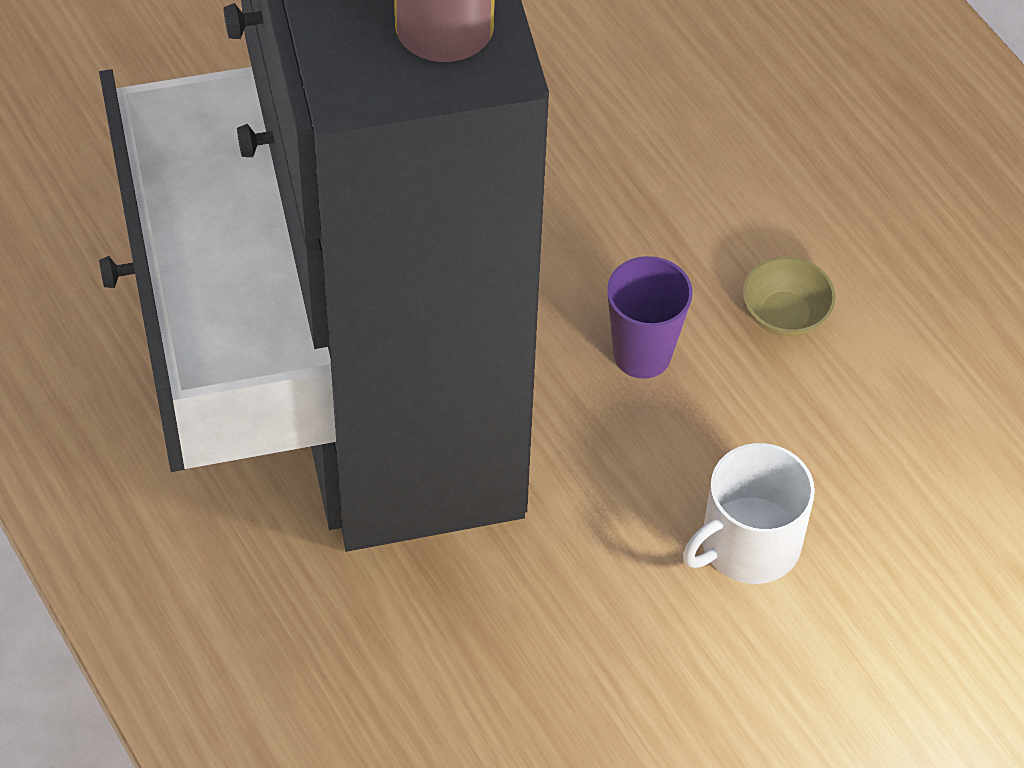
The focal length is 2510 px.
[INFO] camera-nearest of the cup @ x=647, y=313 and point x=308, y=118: point x=308, y=118
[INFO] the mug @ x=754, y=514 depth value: 2.28 meters
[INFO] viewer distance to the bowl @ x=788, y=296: 2.41 meters
